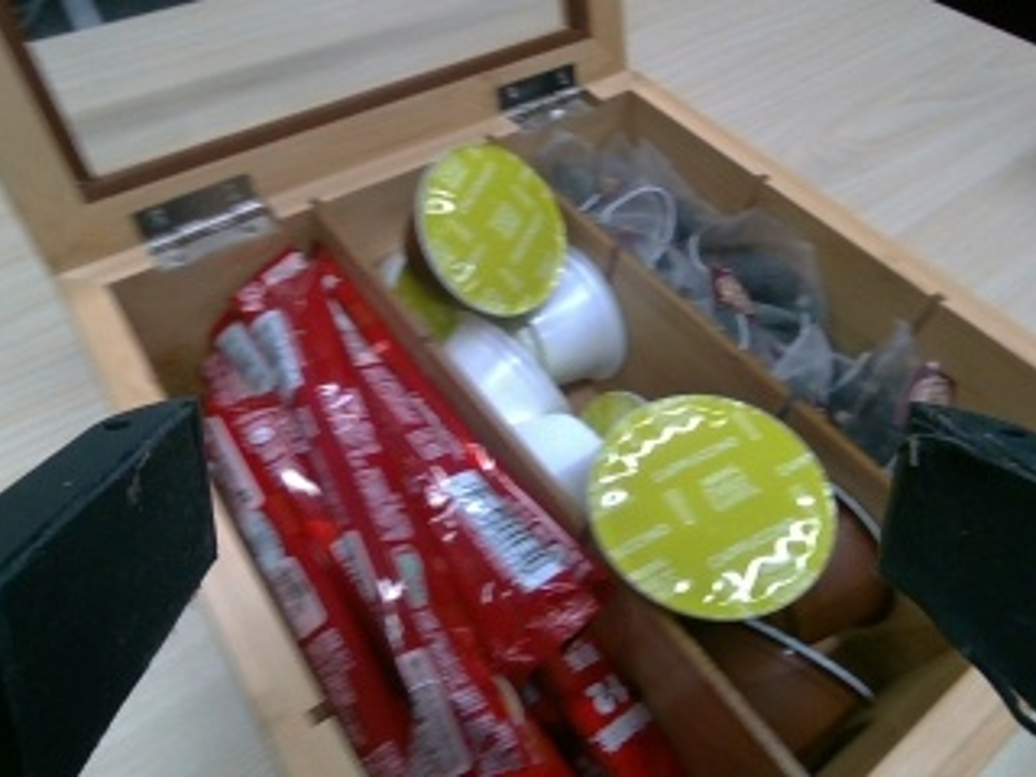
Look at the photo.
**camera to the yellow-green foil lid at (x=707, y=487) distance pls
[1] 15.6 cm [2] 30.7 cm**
1

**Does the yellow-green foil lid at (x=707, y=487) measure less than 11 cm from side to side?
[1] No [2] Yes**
2

